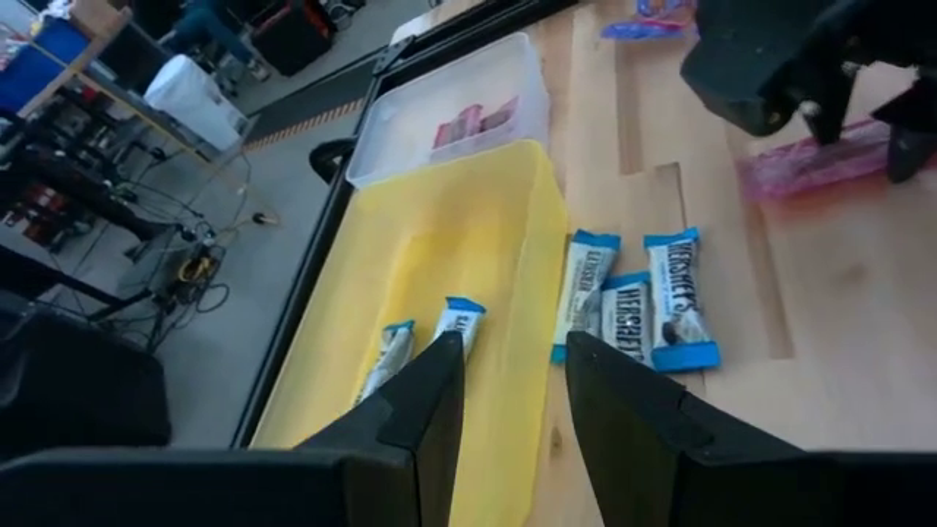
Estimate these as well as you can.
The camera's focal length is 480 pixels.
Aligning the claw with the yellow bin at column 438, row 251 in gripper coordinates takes 4.2 centimeters left and 7.5 centimeters down.
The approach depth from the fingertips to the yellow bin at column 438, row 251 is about 30.8 centimeters.
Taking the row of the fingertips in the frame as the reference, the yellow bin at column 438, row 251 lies above it.
